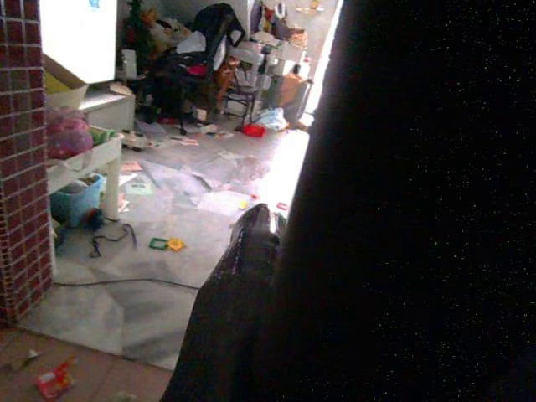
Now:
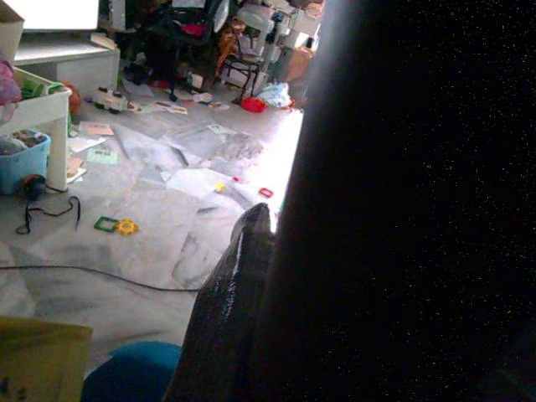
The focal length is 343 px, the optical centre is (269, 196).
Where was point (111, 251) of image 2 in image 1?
[168, 264]
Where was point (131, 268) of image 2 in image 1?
[187, 276]
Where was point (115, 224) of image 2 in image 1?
[165, 243]
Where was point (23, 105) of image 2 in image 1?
[95, 151]
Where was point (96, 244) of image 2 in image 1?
[155, 260]
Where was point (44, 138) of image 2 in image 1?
[98, 177]
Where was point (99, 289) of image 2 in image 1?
[167, 294]
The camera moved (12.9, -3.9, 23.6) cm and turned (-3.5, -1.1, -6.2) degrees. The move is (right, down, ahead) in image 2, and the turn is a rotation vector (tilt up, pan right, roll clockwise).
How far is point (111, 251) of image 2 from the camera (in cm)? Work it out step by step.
In image 1: (168, 264)
Lens distortion: small
With the camera's turn undone = (168, 264) rotated by (3.5, 1.1, 6.2) degrees = (170, 231)
Shift in x = 170 − 111 = 59 px
Pixels from centre = 170 − 269 = -99 px
Depth = (focal length × move right − pixels from centre × move ahead) ÷ shift = (343 × 12.9 − (-99) × 23.6) ÷ 59 = (4424.7 − (-2336.4)) ÷ 59 = 6761.1 ÷ 59 = 114.6 cm
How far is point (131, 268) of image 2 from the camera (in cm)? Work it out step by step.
In image 1: (187, 276)
Lens distortion: small
With the camera's turn undone = (187, 276) rotated by (3.5, 1.1, 6.2) degrees = (188, 245)
Shift in x = 188 − 131 = 57 px
Pixels from centre = 188 − 269 = -81 px
Depth = (focal length × move right − pixels from centre × move ahead) ÷ shift = (343 × 12.9 − (-81) × 23.6) ÷ 57 = (4424.7 − (-1911.6)) ÷ 57 = 6336.3 ÷ 57 = 111.2 cm
